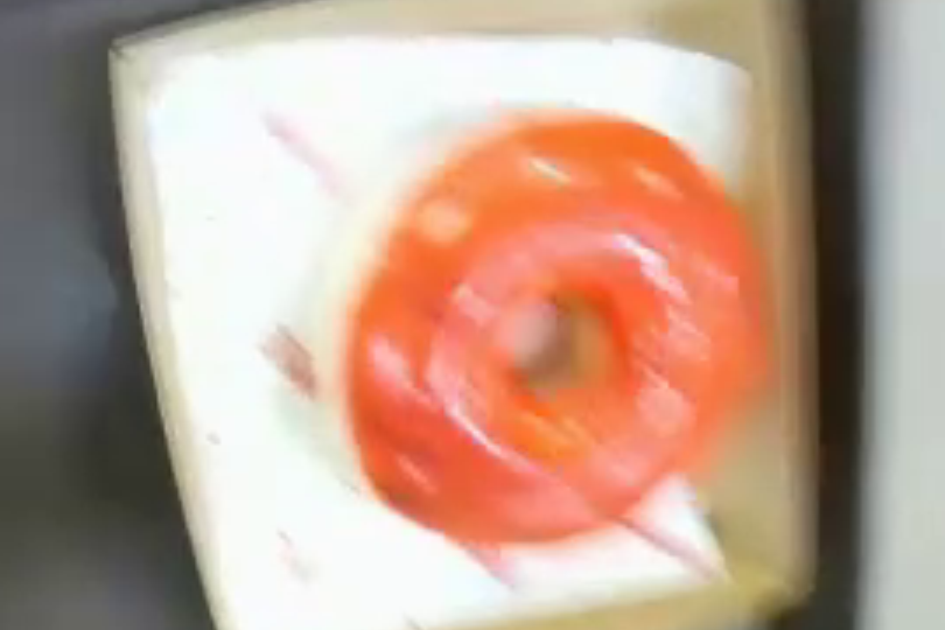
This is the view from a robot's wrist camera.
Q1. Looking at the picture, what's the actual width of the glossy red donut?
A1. 91 millimetres

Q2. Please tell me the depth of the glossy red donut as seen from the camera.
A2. 239 millimetres

